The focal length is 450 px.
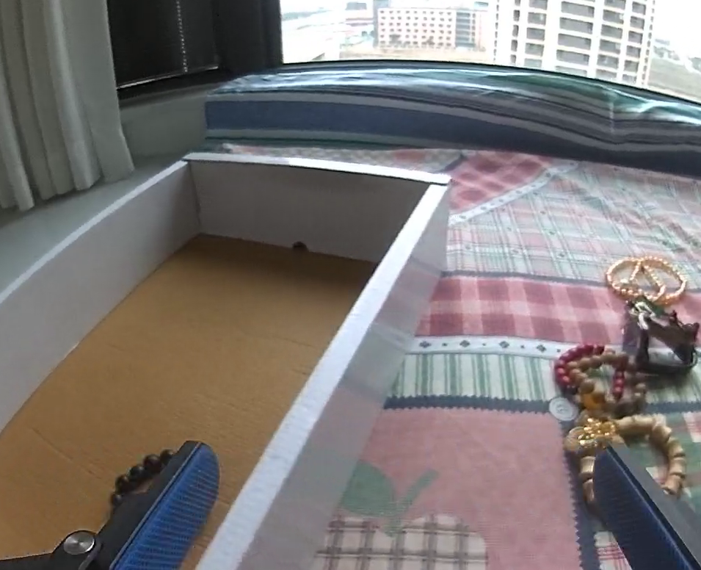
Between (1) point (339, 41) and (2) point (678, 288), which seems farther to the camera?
(1) point (339, 41)

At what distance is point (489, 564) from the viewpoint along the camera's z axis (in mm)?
217

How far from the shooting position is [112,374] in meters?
0.35

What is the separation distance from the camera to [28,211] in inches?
28.16

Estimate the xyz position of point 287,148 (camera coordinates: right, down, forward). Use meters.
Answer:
(-0.107, -0.225, 0.719)

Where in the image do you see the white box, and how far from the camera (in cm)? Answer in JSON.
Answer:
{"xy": [349, 390], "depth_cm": 23.5}

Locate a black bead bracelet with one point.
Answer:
(143, 472)

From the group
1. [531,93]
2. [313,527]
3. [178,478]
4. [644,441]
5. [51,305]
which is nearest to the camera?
[178,478]

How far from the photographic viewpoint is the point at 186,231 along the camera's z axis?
519mm

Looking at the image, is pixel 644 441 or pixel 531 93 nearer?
pixel 644 441

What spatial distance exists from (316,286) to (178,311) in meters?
0.14

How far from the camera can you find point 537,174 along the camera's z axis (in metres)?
0.62

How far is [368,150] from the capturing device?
711 mm

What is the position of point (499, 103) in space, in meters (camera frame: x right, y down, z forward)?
(0.232, -0.296, 0.662)

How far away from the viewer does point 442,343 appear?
1.212 feet

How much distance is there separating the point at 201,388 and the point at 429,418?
0.18m

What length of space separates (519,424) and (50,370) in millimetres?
413

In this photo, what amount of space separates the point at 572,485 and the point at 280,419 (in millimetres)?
210

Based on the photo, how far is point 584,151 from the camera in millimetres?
660
